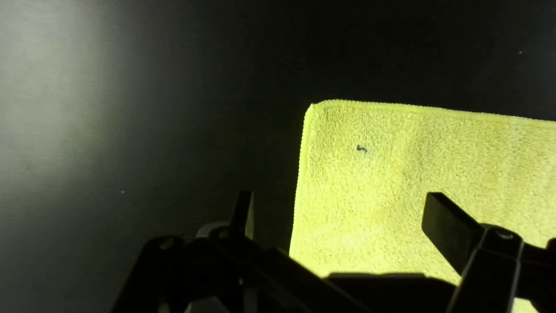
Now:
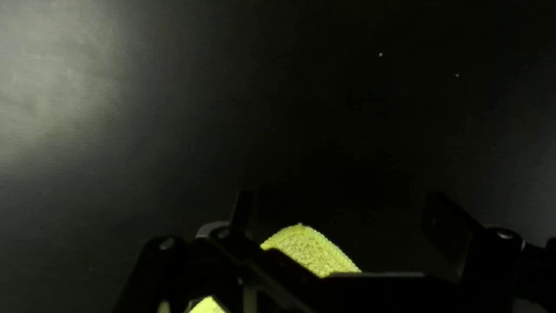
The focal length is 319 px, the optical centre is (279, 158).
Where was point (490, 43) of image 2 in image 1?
out of view
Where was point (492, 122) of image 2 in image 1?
out of view
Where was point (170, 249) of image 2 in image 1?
on the gripper
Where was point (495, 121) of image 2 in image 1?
out of view
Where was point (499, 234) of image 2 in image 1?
on the gripper
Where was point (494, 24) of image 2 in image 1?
out of view
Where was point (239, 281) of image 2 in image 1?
on the gripper
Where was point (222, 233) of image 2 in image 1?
on the gripper
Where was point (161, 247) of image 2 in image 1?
on the gripper
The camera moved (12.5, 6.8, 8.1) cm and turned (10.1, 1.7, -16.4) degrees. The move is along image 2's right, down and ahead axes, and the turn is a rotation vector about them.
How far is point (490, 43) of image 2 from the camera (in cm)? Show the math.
Same point in image 1: out of view, so can't triangulate
Depth ≈ 15.3 cm
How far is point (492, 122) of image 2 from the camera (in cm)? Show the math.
Same point in image 1: out of view, so can't triangulate
Depth ≈ 16.2 cm
